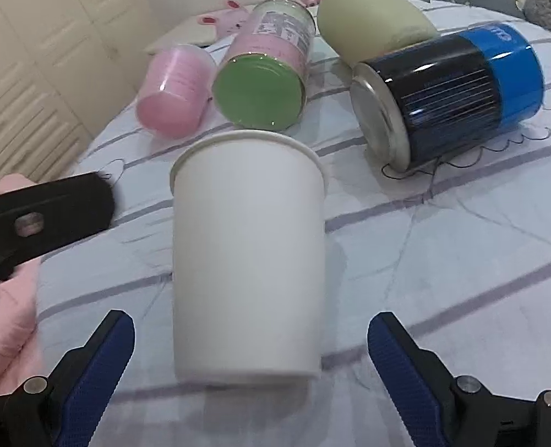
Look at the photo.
Q: Roughly how far is the spot at (28, 129) from the spot at (409, 258) in the actual scene? Answer in meters. Reply in plain English.
A: They're about 1.861 meters apart.
Q: Which is at less depth: the spot at (168, 331) or the spot at (250, 195)? Reply in plain English.
A: The spot at (250, 195), I think.
Q: The spot at (409, 258) or the spot at (214, 361): which one is nearer the camera? Reply in plain English.
A: The spot at (214, 361) is closest.
Q: Can you tell how far the spot at (28, 129) is from the camera? Answer in meters. Reply in plain English.
A: It's about 1.356 meters away.
Q: what is distance of the spot at (44, 381) to the camera
Answer in meters. Reply in plain English.
A: The spot at (44, 381) sits about 0.064 meters away.
Q: What's the spatial distance between the spot at (44, 381) and the spot at (168, 331)? Answer in meters. Reply in plain English.
A: Somewhere around 0.096 meters.
